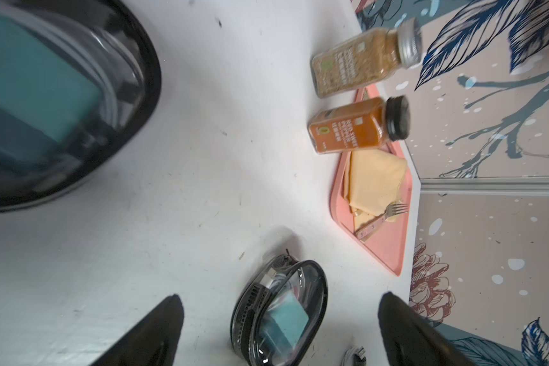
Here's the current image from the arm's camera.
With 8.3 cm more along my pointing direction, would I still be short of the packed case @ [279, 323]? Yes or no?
No
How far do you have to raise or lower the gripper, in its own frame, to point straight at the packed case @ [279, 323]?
10.4 cm down
